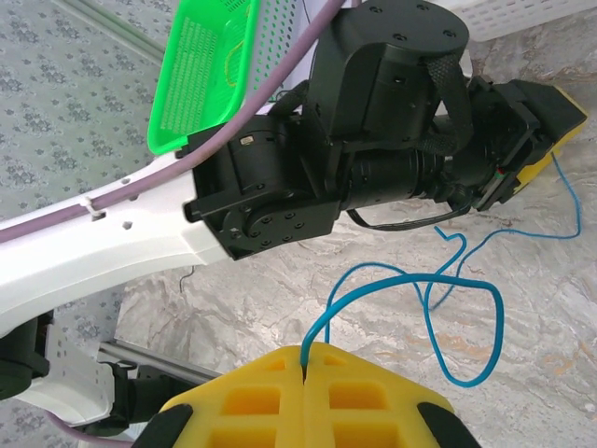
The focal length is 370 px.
the spot at pixel column 517, row 226 camera depth ... 30.9 cm
real distance the spot at pixel column 517, row 226 to the spot at pixel column 546, row 350 ... 10.1 cm
the spot at pixel column 255, row 282 z-depth ... 51.2 cm
depth at the spot at pixel column 142, row 124 ... 91.3 cm
proximity winner the spot at pixel column 200, row 55 vs the spot at pixel column 546, row 350 ... the spot at pixel column 546, row 350
point-to-point distance the spot at pixel column 200, row 55–the spot at pixel column 304, row 365 ... 77.2 cm
farther one between the spot at pixel column 304, row 365 and the spot at pixel column 383, row 213 ... the spot at pixel column 383, row 213
dist the spot at pixel column 142, row 124 to the spot at pixel column 383, row 213 ... 74.7 cm
